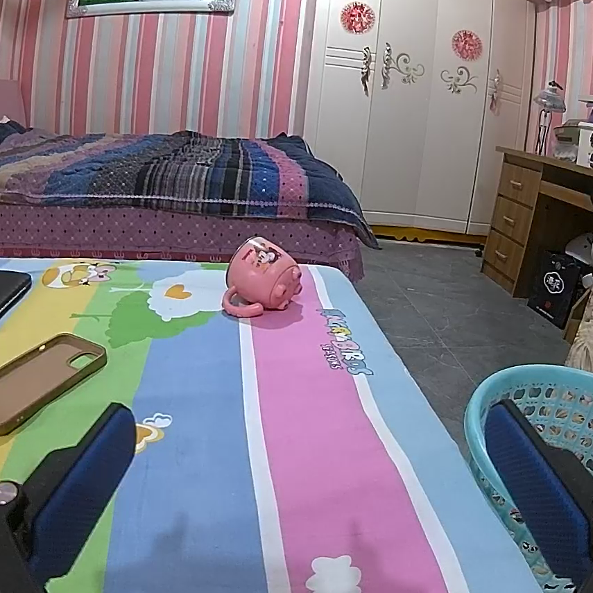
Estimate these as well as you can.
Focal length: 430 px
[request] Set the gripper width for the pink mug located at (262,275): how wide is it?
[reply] 8.9 cm
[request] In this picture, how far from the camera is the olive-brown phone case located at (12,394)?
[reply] 30.3 cm
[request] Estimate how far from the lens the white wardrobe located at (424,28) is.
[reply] 232.0 cm
